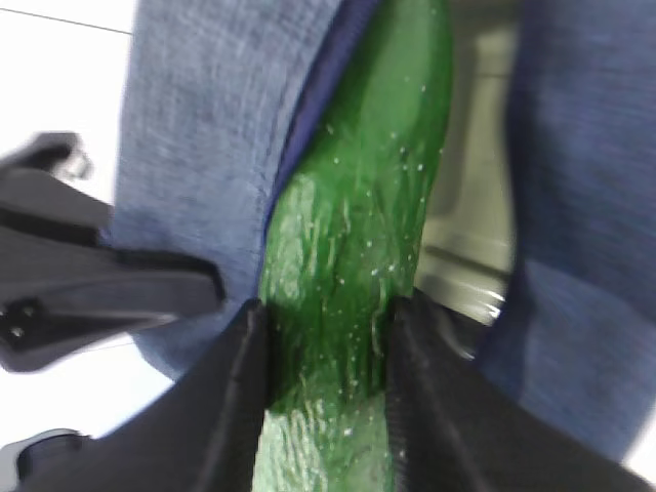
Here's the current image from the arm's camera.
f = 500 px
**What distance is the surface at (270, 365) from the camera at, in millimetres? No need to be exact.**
roughly 110 millimeters

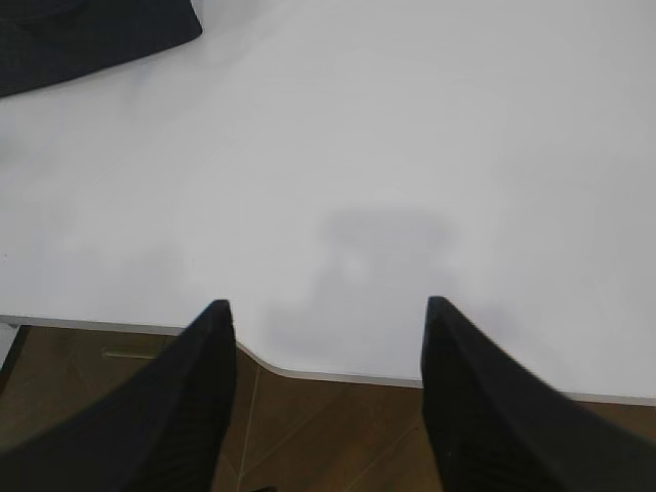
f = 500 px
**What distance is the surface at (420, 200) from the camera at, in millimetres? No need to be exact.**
roughly 418 millimeters

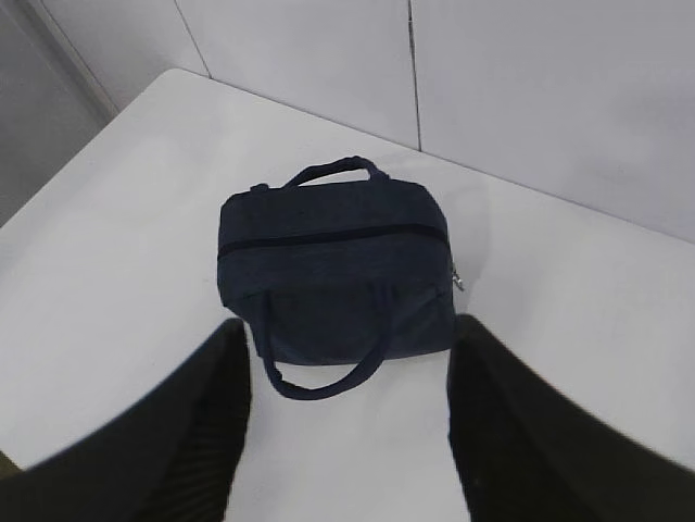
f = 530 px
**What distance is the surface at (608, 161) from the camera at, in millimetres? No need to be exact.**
roughly 591 millimeters

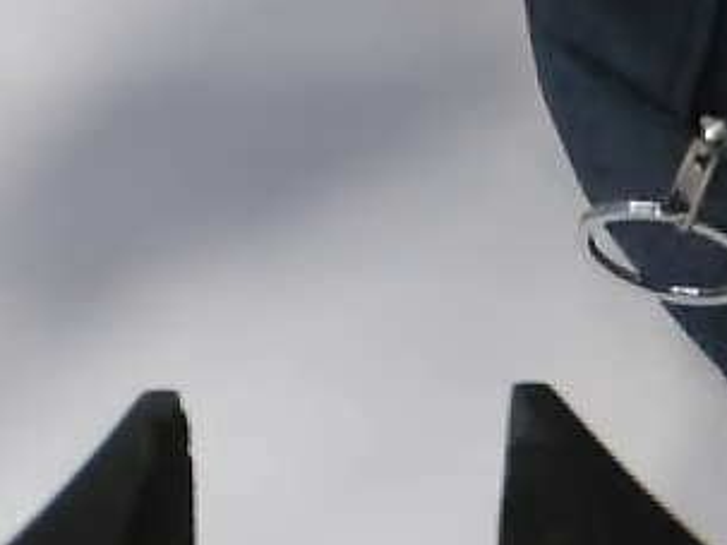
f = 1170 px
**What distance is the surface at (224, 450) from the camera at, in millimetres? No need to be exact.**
roughly 261 millimeters

